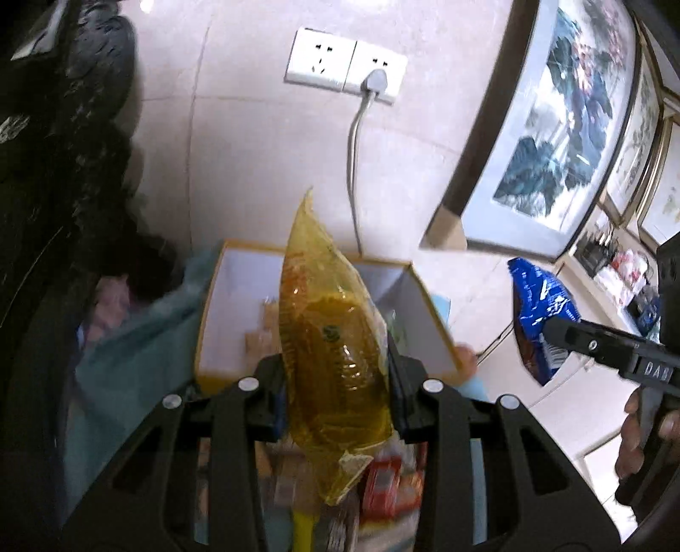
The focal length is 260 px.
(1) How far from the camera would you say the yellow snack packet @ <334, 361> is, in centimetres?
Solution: 7.5cm
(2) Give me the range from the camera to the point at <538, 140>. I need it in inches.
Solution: 15.1in
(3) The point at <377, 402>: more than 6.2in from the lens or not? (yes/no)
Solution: No
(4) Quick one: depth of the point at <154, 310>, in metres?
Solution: 0.318m
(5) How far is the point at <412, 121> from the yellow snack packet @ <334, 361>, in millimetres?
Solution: 415mm
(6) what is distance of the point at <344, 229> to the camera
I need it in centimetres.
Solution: 48.4cm
